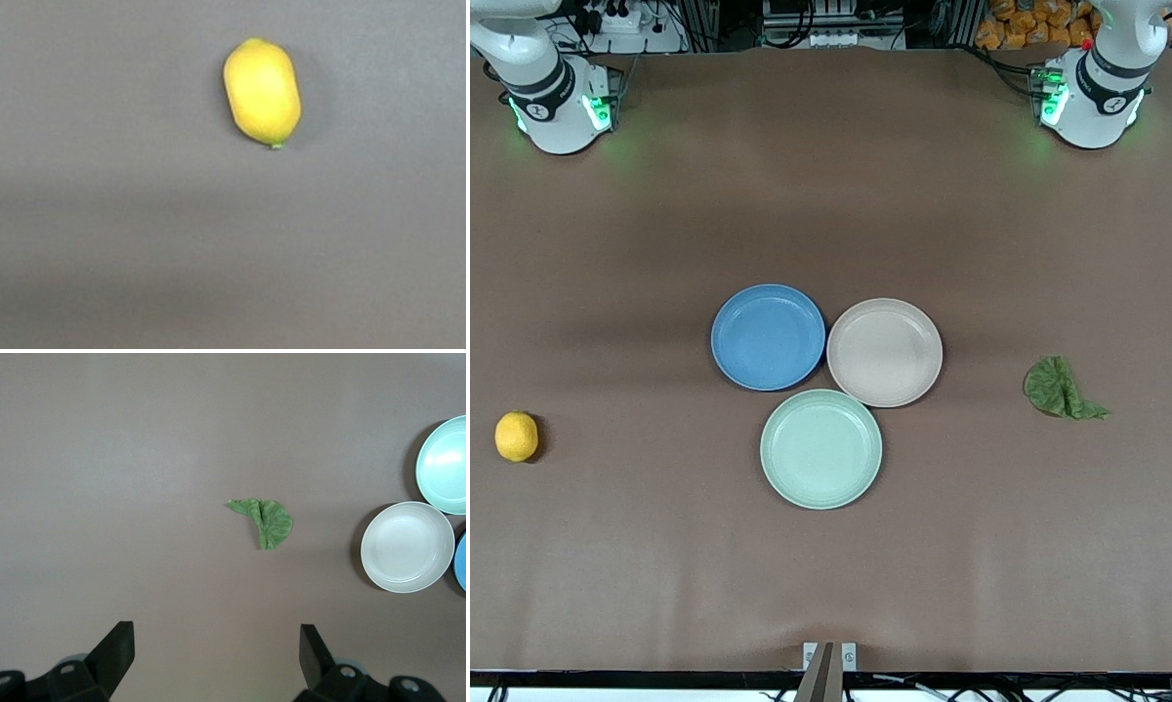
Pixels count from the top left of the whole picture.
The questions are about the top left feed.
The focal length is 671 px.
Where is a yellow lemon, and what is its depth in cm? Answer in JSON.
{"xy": [261, 92], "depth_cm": 54.2}
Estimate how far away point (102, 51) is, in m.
0.592
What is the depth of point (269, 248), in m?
0.616
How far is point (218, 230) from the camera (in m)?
0.615
